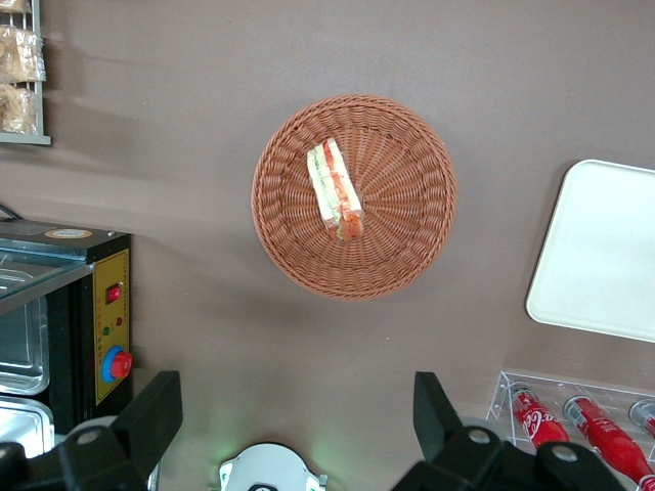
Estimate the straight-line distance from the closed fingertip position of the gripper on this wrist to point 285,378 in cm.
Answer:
57.0

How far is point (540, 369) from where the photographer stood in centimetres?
67.7

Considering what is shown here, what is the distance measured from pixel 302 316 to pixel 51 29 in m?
0.576

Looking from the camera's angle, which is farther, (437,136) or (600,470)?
(437,136)

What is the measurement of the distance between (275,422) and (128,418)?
66.6 cm

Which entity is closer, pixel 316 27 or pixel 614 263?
pixel 316 27

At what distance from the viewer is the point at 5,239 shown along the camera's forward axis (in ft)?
1.756

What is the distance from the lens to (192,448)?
0.745 meters

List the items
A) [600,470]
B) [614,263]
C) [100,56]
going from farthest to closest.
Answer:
[614,263]
[100,56]
[600,470]

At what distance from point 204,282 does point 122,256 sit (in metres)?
0.132

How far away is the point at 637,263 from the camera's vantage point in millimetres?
626

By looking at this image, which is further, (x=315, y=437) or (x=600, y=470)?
(x=315, y=437)

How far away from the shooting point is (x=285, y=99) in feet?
1.946

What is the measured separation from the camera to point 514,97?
1.895 feet

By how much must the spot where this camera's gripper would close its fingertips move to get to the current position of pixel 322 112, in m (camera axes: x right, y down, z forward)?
(0.002, -0.243, 0.380)

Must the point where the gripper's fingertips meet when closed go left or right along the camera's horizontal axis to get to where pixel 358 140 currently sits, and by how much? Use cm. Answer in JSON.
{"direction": "right", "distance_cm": 5.4}

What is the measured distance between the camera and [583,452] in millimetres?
94

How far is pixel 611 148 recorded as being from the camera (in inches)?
23.18

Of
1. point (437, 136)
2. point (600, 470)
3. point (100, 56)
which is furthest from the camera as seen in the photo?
point (100, 56)

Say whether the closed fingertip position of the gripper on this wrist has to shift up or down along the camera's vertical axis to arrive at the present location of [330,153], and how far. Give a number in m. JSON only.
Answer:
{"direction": "up", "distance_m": 0.188}

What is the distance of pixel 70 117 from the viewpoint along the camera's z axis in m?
0.612

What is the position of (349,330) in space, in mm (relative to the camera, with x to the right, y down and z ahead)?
(33, 136, 675)

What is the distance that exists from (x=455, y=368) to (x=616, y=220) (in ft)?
1.135

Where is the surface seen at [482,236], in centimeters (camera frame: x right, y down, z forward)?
(24.1, -2.2, 62.8)

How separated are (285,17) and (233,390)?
0.613 meters

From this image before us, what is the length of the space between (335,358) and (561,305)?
0.385 m

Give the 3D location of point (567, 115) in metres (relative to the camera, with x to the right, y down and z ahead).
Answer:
(0.349, -0.200, 0.580)
